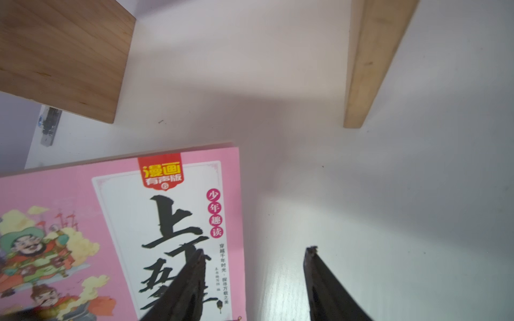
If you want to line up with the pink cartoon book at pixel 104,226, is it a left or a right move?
left
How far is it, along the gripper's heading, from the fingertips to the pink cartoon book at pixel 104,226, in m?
0.024m
